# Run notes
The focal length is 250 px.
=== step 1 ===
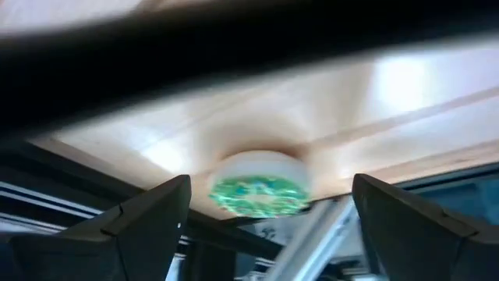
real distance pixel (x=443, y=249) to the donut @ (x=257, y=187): 7.6 cm.
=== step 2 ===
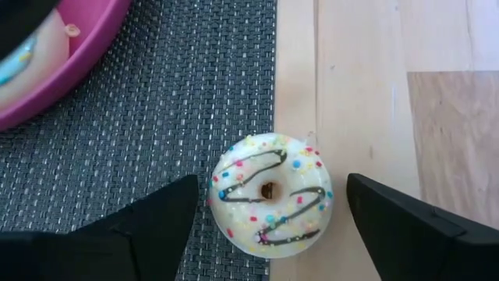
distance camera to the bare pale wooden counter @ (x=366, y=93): 11.9 cm.
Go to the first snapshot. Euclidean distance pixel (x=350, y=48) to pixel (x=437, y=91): 3.8 cm.
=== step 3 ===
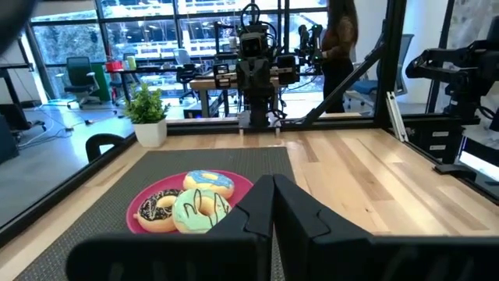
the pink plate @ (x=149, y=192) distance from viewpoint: 42.0 cm.
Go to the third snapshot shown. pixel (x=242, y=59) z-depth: 56.3 cm.
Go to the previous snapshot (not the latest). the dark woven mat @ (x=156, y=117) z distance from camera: 12.9 cm.
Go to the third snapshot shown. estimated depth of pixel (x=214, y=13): 360.9 cm.
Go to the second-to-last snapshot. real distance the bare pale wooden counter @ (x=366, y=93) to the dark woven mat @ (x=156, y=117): 10.4 cm.
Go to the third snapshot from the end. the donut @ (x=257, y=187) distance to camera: 12.4 cm.
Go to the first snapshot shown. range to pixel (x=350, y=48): 7.4 cm.
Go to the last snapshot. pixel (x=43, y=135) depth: 348.5 cm.
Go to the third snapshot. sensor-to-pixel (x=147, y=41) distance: 377.2 cm.
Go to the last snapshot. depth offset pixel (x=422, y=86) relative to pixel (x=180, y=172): 274.5 cm.
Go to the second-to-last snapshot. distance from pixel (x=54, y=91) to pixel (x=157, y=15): 6.8 cm.
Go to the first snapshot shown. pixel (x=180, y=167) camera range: 14.0 cm.
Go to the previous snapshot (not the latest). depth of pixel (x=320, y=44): 12.8 cm.
